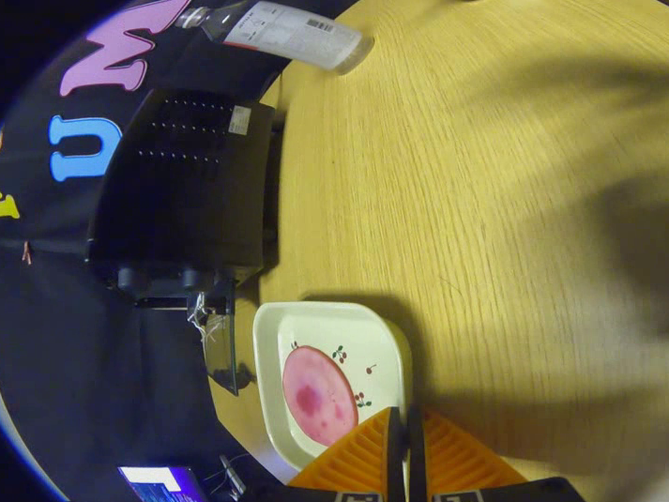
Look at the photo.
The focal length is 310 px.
range the toaster oven at column 184, row 187 to the square white plate at column 367, row 337	22.2 cm
the toaster oven at column 184, row 187 vs the square white plate at column 367, row 337 nearer	the square white plate
sensor-to-surface at column 561, row 92 distance	8.9 cm
foreground pick, the surface at column 194, row 174 vs the surface at column 562, row 242	the surface at column 562, row 242
sensor-to-surface at column 240, row 287 distance	43.9 cm
point-to-point distance the surface at column 562, row 242–the surface at column 614, row 458	10.5 cm
measured distance the surface at column 561, row 92 to the surface at column 230, row 143	29.7 cm
